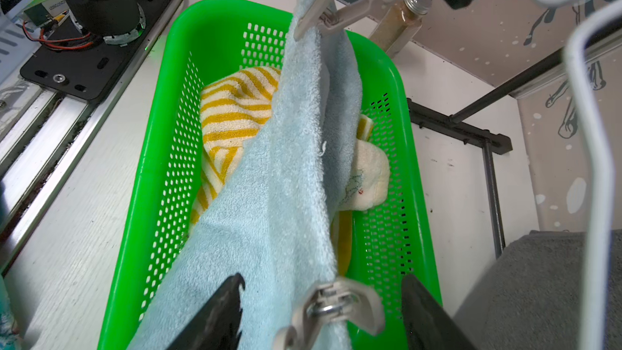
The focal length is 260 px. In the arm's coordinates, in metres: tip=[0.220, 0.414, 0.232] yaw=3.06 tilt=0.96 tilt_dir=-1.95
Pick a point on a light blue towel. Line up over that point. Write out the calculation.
Light blue towel: at (287, 173)
Spot straight below the gripper: (258, 277)
Gap right in the image ≈ -0.002 m
Gap up in the image ≈ 0.059 m
Image right, in the arm's axes = (cos(yaw), sin(yaw)) = (cos(3.06), sin(3.06)) = (-0.997, 0.082)
Image up, in the arm's axes = (-sin(yaw), cos(yaw)) = (-0.082, -0.997)
Move = gap right · image right + gap up · image up = -0.002 · (-0.997, 0.082) + 0.059 · (-0.082, -0.997) = (-0.003, -0.059) m
New position = tip + move = (0.220, 0.414) + (-0.003, -0.059) = (0.217, 0.355) m
Length of the move = √((-0.003)² + (-0.059)²) = 0.059 m
Lined up before the move (within 0.02 m)? 0.059 ≥ 0.02, so no
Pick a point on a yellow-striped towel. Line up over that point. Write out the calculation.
Yellow-striped towel: at (231, 106)
Spot straight below the gripper: (258, 277)
Gap right in the image ≈ -0.043 m
Gap up in the image ≈ 0.141 m
Image right, in the arm's axes = (cos(yaw), sin(yaw)) = (cos(3.06), sin(3.06)) = (-0.997, 0.082)
Image up, in the arm's axes = (-sin(yaw), cos(yaw)) = (-0.082, -0.997)
Move = gap right · image right + gap up · image up = -0.043 · (-0.997, 0.082) + 0.141 · (-0.082, -0.997) = (0.031, -0.144) m
New position = tip + move = (0.220, 0.414) + (0.031, -0.144) = (0.251, 0.270) m
Length of the move = √(0.031² + (-0.144)²) = 0.147 m
Lined up before the move (within 0.02 m)? 0.147 ≥ 0.02, so no
